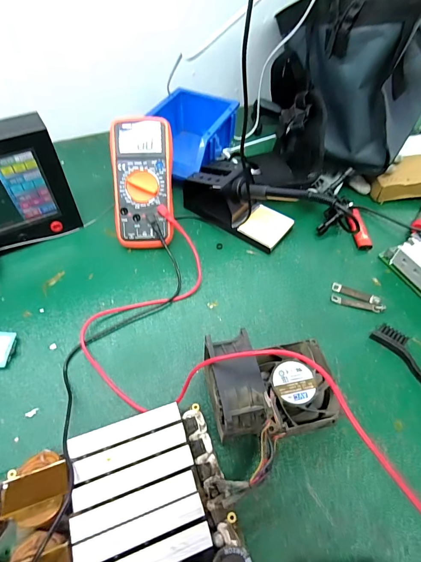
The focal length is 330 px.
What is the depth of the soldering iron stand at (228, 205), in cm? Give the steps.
Opposite edges: (193, 174), (289, 232)
Actual size ≈ 16.5 cm
Apparent size = √((289 - 193)² + (232 - 174)²) = 112 px
Distance = focal length · actual size / apparent size = 330 · 16.5 / 112 = 48.6 cm
